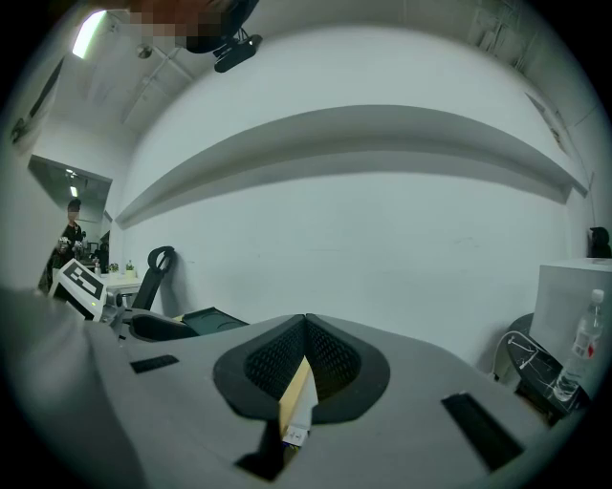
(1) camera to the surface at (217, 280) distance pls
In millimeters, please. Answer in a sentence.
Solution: The depth of the surface at (217, 280) is 611 mm.
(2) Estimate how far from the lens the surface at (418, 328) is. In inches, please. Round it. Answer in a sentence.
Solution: Relative to the camera, the surface at (418, 328) sits at a depth of 15 in.
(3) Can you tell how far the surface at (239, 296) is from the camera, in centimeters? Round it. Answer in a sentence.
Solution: The surface at (239, 296) sits 57 cm from the camera.
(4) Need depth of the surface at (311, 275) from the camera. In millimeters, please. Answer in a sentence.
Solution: From the lens, the surface at (311, 275) is about 493 mm away.
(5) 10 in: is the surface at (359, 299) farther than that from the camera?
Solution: Yes
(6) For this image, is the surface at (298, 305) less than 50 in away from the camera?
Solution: Yes
